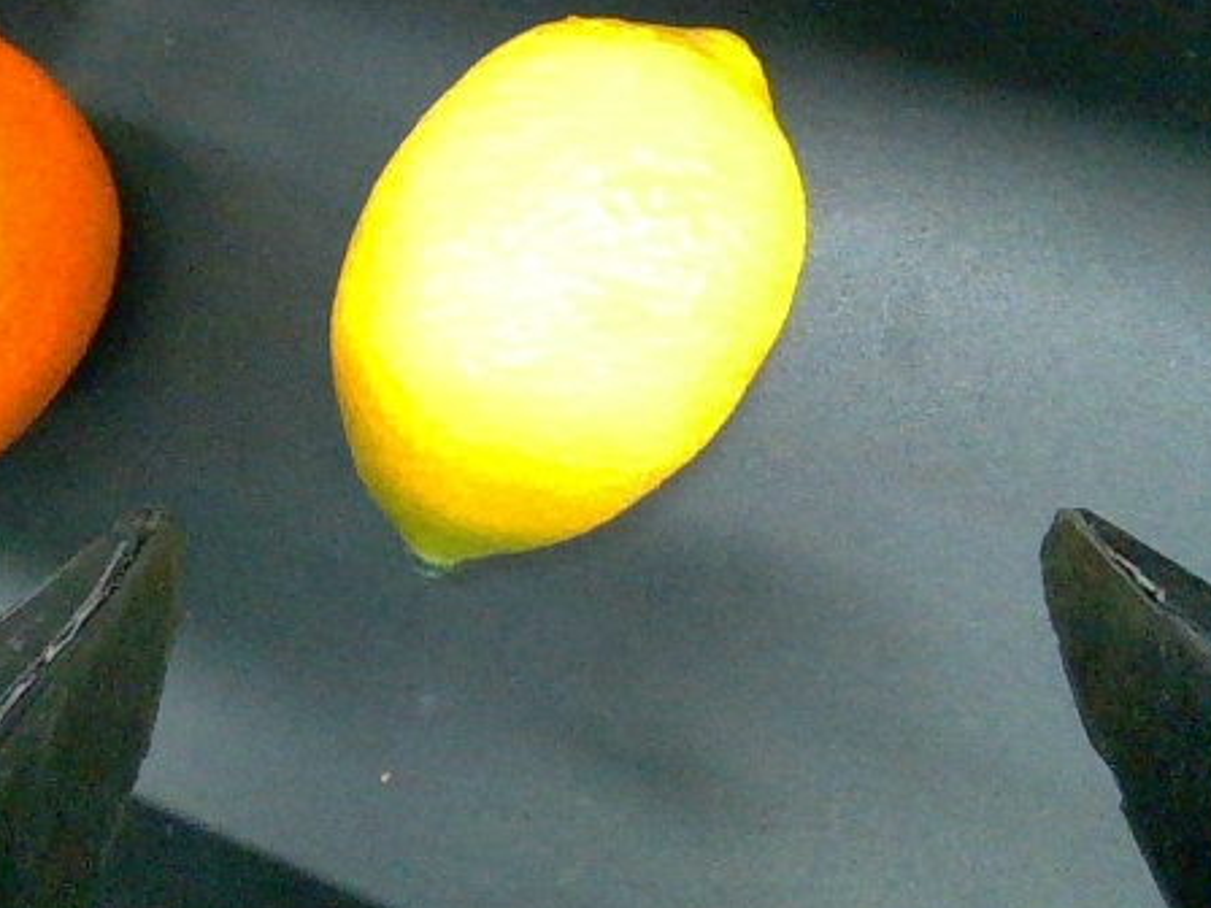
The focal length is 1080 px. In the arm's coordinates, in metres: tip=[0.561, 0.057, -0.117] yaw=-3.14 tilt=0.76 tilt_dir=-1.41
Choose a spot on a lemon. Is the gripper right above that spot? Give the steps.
Lemon: at (569, 282)
Where the gripper would land: (627, 552)
Offset right in the picture ≈ -0.005 m
Offset up in the picture ≈ 0.032 m
Picture right, in the arm's axes = (cos(yaw), sin(yaw)) = (cos(-3.14), sin(-3.14)) = (-1.000, -0.002)
Picture up, in the arm's axes = (-sin(yaw), cos(yaw)) = (0.002, -1.000)
Move = offset right · picture right + offset up · picture up = -0.005 · (-1.000, -0.002) + 0.032 · (0.002, -1.000) = (0.005, -0.032) m
New position = tip + move = (0.561, 0.057) + (0.005, -0.032) = (0.566, 0.025) m
Distance to move = √(0.005² + (-0.032)²) = 0.032 m
Lined up (within 0.02 m)? 0.032 ≥ 0.02, so no
